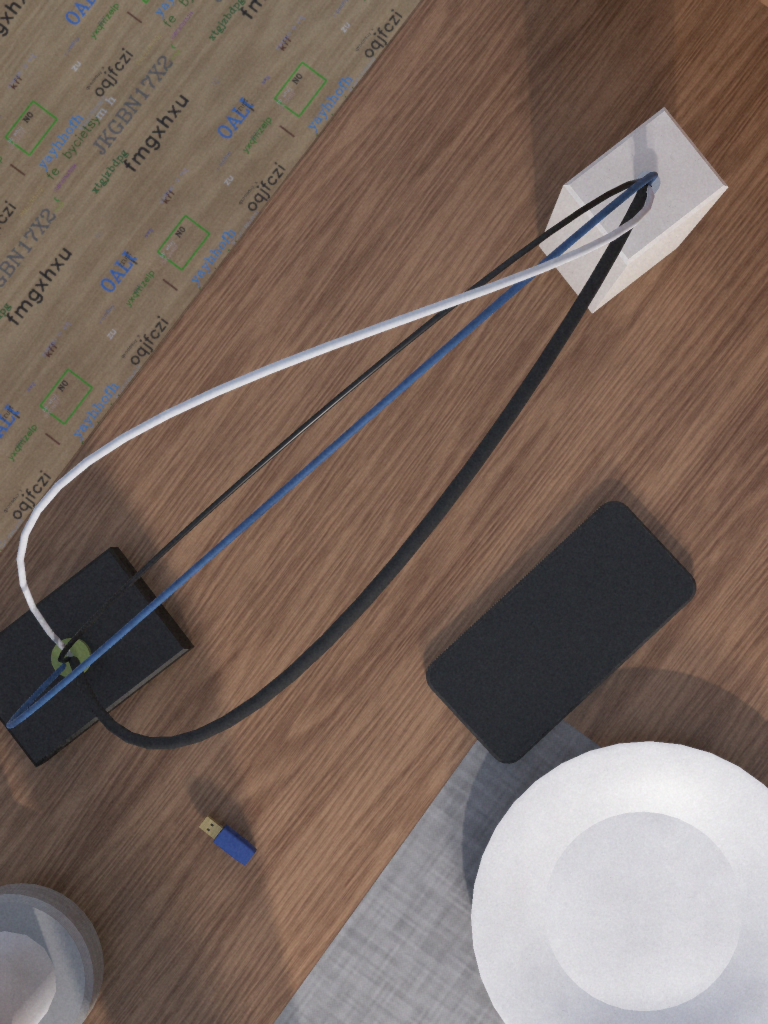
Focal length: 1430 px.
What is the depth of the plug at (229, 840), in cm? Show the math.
Actual size ≈ 3.5 cm
Edge pixels: (203, 820), (250, 857)
Size in pixels = √((250 − 203)² + (857 − 820)²) = 60 px
Distance from the camera = focal length × actual size ÷ size in pixels = 1430 × 3.5 ÷ 60 = 83.4 cm
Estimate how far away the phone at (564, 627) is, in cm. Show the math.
Actual size ≈ 15.8 cm
Edge pixels: (463, 722), (658, 541)
Size in pixels = √((658 − 463)² + (722 − 541)²) = 266 px
Distance from the camera = focal length × actual size ÷ size in pixels = 1430 × 15.8 ÷ 266 = 84.9 cm
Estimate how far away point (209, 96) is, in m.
1.56
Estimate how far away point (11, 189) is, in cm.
155.9
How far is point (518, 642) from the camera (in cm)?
84.4
